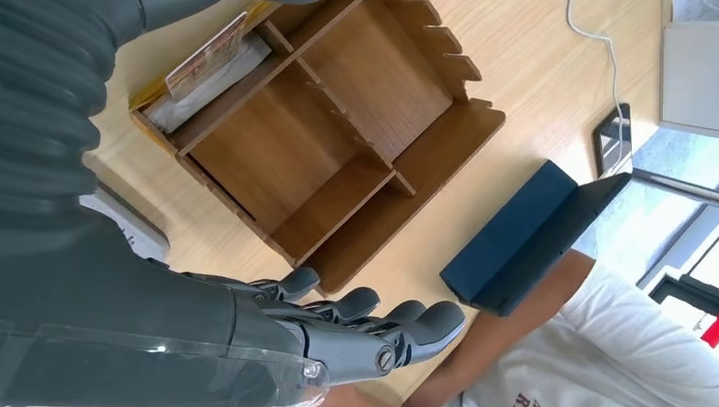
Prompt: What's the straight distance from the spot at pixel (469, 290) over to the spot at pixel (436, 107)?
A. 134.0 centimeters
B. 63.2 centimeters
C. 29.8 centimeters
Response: C.

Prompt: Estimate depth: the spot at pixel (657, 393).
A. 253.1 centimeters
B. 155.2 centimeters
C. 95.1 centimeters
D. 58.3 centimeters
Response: D.

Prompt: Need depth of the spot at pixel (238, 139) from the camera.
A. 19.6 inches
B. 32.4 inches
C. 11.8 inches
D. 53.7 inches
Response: C.

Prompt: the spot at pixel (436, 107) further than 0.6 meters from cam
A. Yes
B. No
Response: B.

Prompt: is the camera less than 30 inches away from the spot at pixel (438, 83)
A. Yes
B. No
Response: A.

